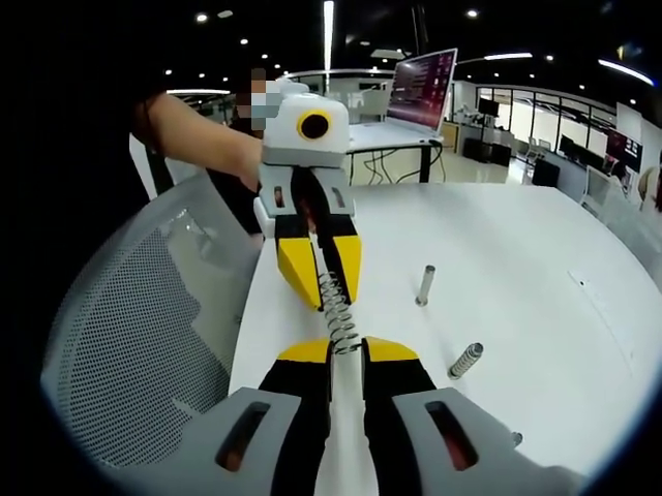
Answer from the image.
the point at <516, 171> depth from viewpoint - 370.0 cm
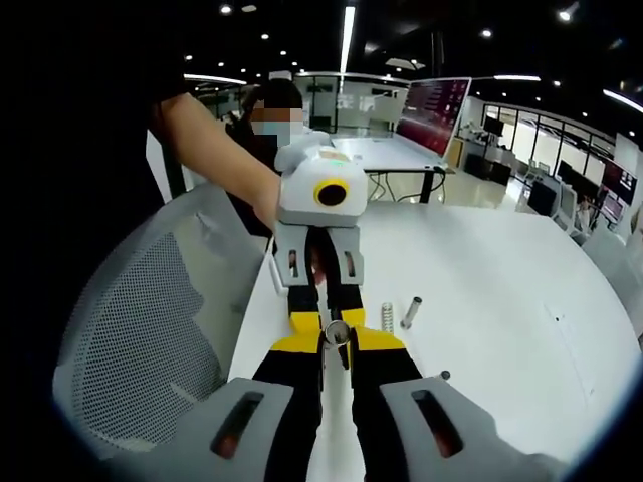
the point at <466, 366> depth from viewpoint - 20.2 cm
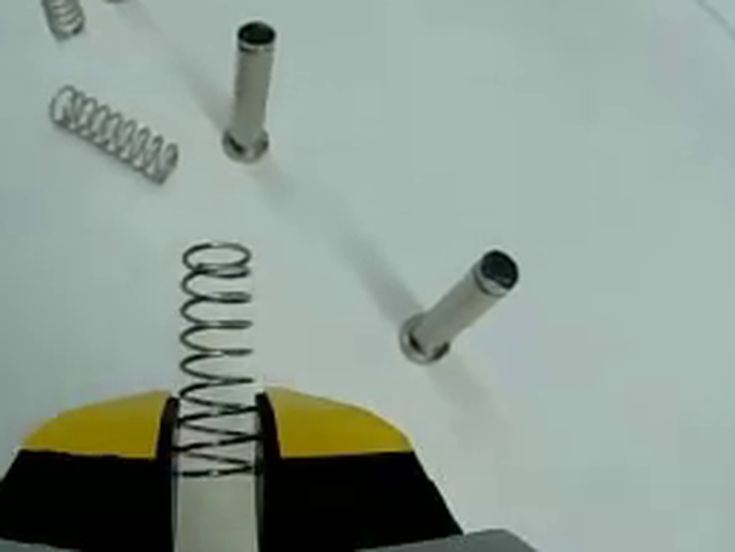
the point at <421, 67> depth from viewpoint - 25.3 cm
